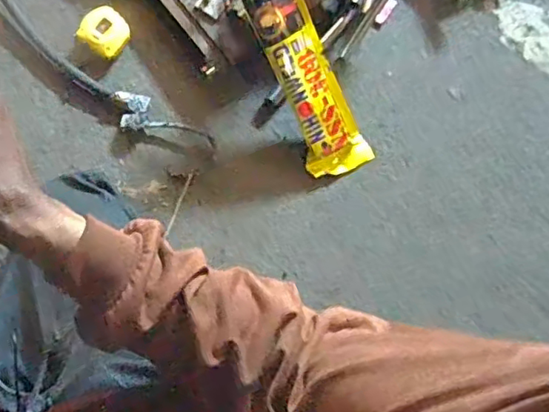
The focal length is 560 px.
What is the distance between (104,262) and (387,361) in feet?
0.54

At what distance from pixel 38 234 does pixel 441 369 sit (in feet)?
0.74

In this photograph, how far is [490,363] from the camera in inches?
11.16

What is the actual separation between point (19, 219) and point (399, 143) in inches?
25.20

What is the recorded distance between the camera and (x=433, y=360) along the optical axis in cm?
30.5

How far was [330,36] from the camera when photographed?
0.86 metres

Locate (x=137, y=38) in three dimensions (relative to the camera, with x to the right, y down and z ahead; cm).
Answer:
(-20.9, -25.5, 81.4)

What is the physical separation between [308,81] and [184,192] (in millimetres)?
230

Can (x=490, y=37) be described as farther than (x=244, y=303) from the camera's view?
Yes

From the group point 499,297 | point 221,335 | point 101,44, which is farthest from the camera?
point 499,297

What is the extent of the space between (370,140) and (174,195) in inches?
11.47

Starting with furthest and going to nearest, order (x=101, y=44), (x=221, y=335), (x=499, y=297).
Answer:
1. (x=499, y=297)
2. (x=101, y=44)
3. (x=221, y=335)

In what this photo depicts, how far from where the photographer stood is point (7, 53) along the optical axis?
30.75 inches

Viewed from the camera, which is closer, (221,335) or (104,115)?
(221,335)

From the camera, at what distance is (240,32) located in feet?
2.65

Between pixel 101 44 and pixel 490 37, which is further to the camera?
pixel 490 37

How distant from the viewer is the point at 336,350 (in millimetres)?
363

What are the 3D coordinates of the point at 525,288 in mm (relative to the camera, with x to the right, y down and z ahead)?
(326, 105, 868)

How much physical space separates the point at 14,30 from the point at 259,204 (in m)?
0.46

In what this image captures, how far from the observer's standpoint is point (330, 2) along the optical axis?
875mm

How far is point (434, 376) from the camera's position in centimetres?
29.5

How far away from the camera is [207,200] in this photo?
0.80 m

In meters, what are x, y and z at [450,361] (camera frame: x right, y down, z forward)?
(0.078, 0.071, 0.299)
